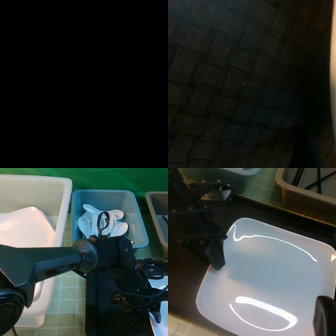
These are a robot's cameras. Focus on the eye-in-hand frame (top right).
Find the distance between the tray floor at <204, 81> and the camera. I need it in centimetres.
I'd say 7.8 cm.

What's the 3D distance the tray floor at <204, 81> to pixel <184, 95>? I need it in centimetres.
~0.8 cm

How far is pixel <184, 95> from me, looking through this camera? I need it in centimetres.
I'd estimate 7.6 cm.

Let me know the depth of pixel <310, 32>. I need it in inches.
I'd say 3.7 in.

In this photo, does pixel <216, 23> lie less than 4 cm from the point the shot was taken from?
no

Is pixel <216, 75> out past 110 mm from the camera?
no

